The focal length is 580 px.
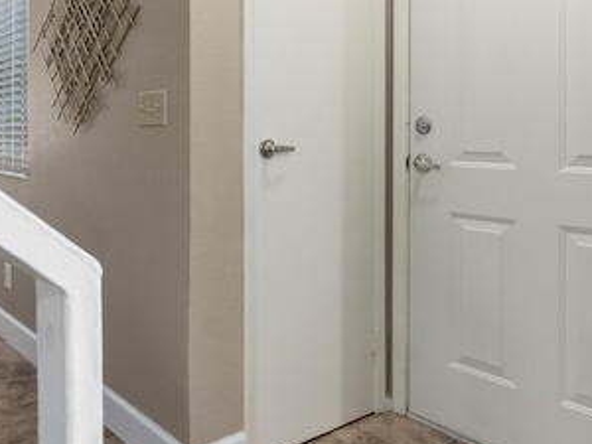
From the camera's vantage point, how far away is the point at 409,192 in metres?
2.19

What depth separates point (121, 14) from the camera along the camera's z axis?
5.94 feet

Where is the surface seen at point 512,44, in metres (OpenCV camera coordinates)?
(0.64, -0.55, 1.90)

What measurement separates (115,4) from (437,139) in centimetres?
119

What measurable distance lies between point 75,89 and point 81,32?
0.22 m

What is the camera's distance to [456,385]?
2.17m

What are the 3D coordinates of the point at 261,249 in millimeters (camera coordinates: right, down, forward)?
(-117, 81, 1841)

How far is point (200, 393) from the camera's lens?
1.73 meters

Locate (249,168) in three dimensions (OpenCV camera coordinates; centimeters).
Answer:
(-15, -16, 176)

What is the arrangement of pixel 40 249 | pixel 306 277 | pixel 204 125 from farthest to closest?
pixel 306 277 → pixel 204 125 → pixel 40 249

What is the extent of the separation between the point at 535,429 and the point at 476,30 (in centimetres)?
123

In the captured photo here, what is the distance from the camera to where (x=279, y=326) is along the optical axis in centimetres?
192

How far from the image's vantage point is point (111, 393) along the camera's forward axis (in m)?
2.04

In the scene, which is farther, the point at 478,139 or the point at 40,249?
the point at 478,139

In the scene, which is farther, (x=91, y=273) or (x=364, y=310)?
(x=364, y=310)

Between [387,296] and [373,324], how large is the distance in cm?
11

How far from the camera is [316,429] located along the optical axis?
2.09m

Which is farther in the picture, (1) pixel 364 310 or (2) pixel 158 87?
(1) pixel 364 310

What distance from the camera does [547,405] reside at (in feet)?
6.50

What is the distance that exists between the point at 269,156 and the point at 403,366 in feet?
3.14

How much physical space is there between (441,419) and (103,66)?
5.50 feet

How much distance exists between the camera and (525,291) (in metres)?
1.99

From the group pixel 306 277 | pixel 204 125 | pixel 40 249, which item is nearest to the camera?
pixel 40 249
